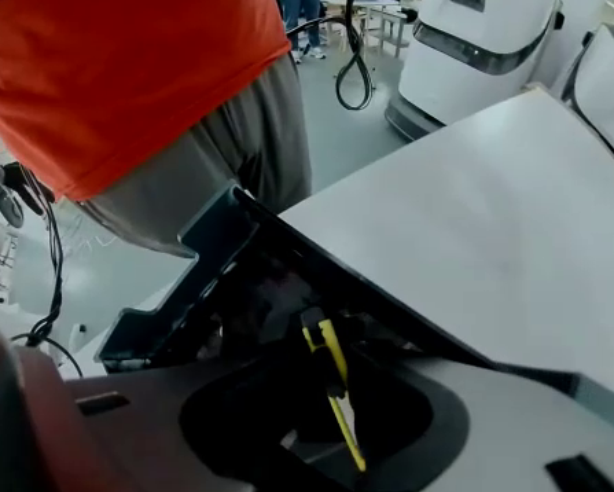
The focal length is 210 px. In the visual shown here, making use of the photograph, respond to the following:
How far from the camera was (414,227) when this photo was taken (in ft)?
0.531

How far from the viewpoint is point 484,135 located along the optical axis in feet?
0.617

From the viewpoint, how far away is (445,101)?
2.449ft

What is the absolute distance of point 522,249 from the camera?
13.9 centimetres

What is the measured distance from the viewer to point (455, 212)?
16.1 centimetres

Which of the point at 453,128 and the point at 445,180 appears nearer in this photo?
the point at 445,180

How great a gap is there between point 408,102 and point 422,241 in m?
1.205

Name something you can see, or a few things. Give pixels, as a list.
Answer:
- dark box [202, 264]

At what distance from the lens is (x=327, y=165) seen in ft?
3.558

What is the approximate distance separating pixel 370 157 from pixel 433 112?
42.9cm

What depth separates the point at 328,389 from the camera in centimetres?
9.5

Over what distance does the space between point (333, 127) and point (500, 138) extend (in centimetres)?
119.8

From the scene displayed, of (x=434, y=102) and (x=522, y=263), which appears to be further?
(x=434, y=102)

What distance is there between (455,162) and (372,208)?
4.55 inches

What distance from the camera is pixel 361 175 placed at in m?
0.184

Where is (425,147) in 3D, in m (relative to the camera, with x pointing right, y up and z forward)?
(0.127, 0.107, 0.188)

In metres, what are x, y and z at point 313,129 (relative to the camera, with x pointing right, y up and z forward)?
(0.030, 0.743, 1.215)

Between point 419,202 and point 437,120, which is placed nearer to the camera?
point 419,202
